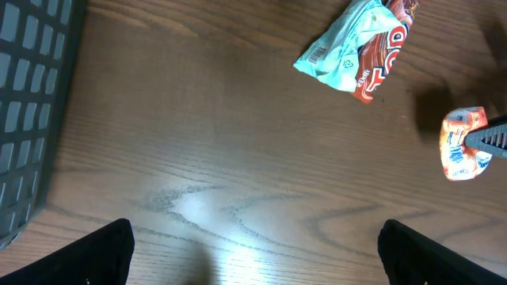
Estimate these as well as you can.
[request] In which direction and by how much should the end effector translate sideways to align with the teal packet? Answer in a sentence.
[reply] That's 8.3 centimetres right.
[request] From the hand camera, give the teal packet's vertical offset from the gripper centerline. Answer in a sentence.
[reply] You need 2.6 centimetres up.
